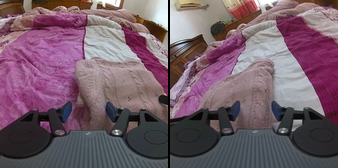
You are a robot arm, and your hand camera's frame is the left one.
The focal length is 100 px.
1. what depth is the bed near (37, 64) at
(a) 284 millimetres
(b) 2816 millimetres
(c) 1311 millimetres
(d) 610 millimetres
(a) 284 millimetres
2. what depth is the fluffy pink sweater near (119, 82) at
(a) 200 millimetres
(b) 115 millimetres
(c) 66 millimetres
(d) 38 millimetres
(a) 200 millimetres
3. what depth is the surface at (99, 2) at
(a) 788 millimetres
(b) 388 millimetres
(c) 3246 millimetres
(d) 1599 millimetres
(d) 1599 millimetres
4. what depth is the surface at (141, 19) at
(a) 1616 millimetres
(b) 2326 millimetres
(a) 1616 millimetres
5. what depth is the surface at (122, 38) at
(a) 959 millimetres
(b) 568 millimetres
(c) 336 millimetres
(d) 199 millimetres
(b) 568 millimetres
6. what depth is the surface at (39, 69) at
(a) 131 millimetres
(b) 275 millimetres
(b) 275 millimetres
